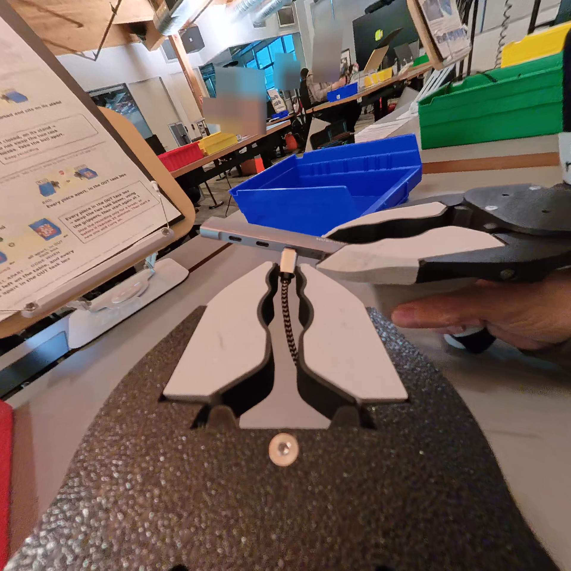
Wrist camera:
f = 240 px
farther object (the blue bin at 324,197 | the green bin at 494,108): green bin
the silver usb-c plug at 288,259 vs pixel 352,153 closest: silver usb-c plug at 288,259
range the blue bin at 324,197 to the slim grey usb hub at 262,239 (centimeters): 21.5
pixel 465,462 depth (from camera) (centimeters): 5.1
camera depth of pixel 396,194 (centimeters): 37.4
